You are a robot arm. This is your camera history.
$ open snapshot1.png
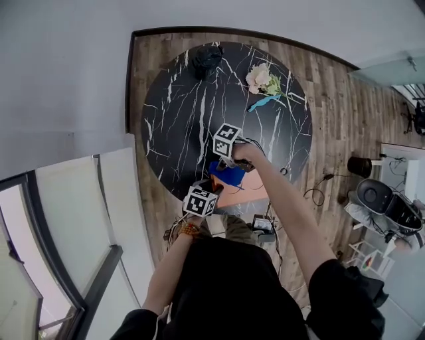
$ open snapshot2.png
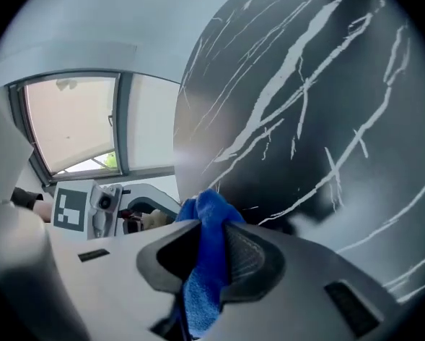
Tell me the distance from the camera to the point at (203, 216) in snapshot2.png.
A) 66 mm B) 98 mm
B) 98 mm

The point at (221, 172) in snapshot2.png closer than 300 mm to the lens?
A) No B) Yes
B) Yes

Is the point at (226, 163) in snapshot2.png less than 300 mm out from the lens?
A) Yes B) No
A) Yes

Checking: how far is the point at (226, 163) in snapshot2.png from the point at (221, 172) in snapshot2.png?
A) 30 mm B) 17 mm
B) 17 mm

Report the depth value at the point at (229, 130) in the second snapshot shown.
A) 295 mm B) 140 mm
B) 140 mm

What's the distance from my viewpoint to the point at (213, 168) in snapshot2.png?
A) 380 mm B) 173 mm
B) 173 mm

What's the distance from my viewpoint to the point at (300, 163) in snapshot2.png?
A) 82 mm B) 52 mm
A) 82 mm

